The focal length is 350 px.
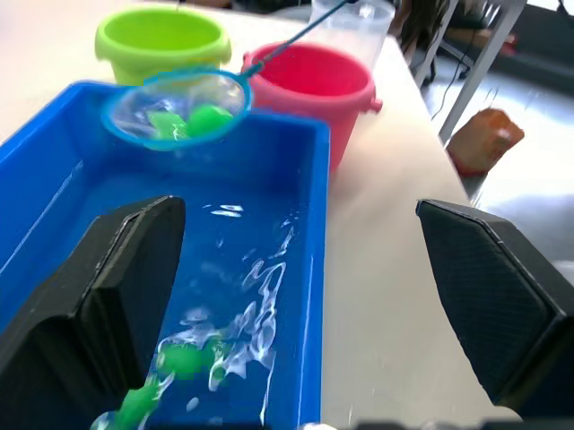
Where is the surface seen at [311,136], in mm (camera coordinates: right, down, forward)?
(17, -53, 238)

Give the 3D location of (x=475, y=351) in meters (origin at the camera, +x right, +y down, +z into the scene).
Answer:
(0.040, 0.029, 0.073)

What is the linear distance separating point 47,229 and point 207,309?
0.119m

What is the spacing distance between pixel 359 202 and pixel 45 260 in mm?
231

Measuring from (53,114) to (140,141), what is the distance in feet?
0.245

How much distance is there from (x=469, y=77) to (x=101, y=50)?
120.2 cm

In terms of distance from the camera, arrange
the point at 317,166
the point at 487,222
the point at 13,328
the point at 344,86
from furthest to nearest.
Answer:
the point at 344,86
the point at 317,166
the point at 487,222
the point at 13,328

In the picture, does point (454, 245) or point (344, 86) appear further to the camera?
point (344, 86)

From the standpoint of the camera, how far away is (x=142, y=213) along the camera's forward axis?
73 millimetres

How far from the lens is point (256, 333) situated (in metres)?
0.183

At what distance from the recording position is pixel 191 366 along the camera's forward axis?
0.537ft

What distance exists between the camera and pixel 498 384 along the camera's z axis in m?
0.066

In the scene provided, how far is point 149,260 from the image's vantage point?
6.9 centimetres

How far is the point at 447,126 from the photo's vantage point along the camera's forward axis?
128.8 centimetres

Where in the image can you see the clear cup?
[359,25]

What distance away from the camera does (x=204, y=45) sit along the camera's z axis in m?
0.333

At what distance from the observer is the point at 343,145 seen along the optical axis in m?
0.297
